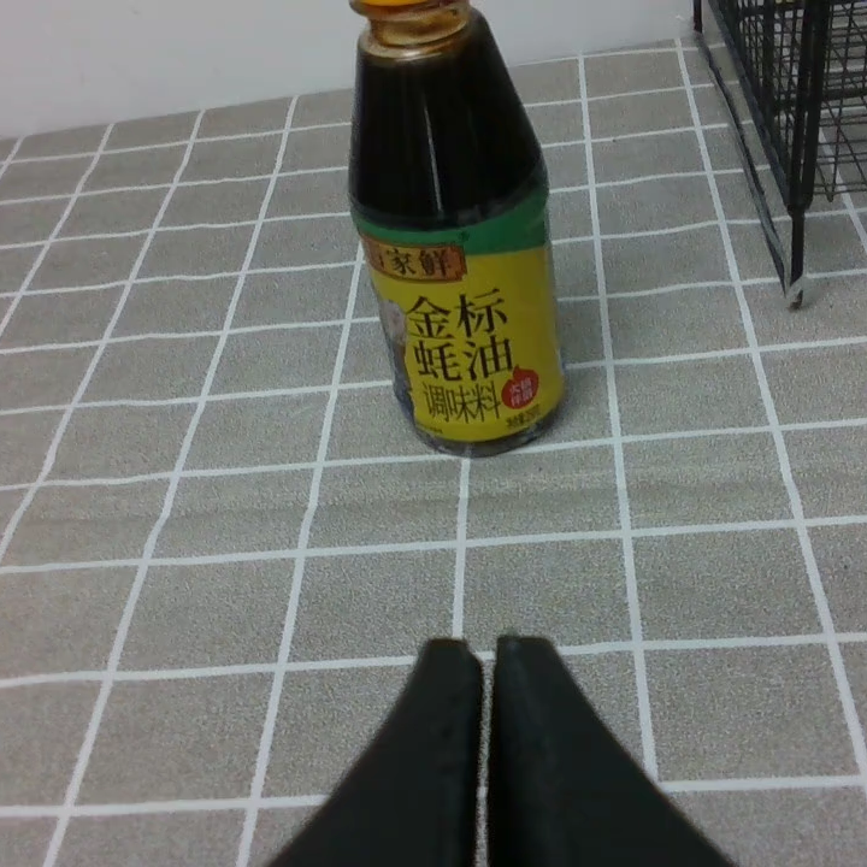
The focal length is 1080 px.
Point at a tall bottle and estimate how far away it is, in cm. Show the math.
Position in the image: (448, 170)
Opposite edges: (360, 232), (546, 217)
Size in pixels = sqrt((546 - 360)^2 + (232 - 217)^2) = 187 px
Physical size ≈ 5.2 cm
Distance from the camera = focal length * physical size / size in pixels = 1080 * 5.2 / 187 = 30.0 cm
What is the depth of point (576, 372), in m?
0.370
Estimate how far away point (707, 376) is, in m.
0.359
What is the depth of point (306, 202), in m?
0.478
